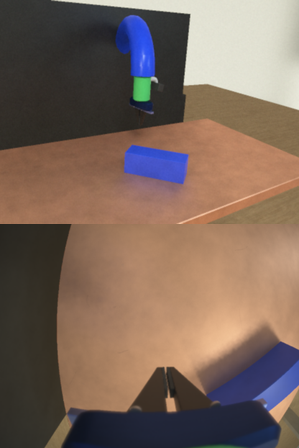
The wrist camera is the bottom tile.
Input: What's the depth of the block near (x=265, y=378) in this frame?
A. 26.9 centimeters
B. 15.3 centimeters
Output: B.
Input: For this image, determine the depth of the spot at (x=211, y=244).
A. 10.1 centimeters
B. 15.4 centimeters
Output: B.
Input: How far do you reckon the block near (x=265, y=378) is from the spot at (x=52, y=243)?
A. 58.8 centimeters
B. 111.4 centimeters
Output: A.
Input: Could you check which is nearer to the camera, the spot at (x=21, y=311) or the spot at (x=155, y=362)?
A. the spot at (x=21, y=311)
B. the spot at (x=155, y=362)
Output: B.
Input: How big is the depth gap between the spot at (x=51, y=439) and the spot at (x=52, y=243)?
A. 62.8 centimeters
B. 31.2 centimeters
C. 15.5 centimeters
D. 126.6 centimeters
Output: D.
Input: How far away does the spot at (x=266, y=325) sit from the point where this was shot?
A. 11.6 centimeters
B. 17.7 centimeters
C. 7.6 centimeters
Output: B.
Input: Determine the distance from the spot at (x=155, y=362) to the spot at (x=211, y=244).
A. 5.1 centimeters
B. 9.4 centimeters
C. 31.6 centimeters
D. 17.2 centimeters
Output: D.
Input: What's the z-distance of the spot at (x=6, y=379) from the camera?
A. 23.9 centimeters
B. 49.6 centimeters
Output: A.
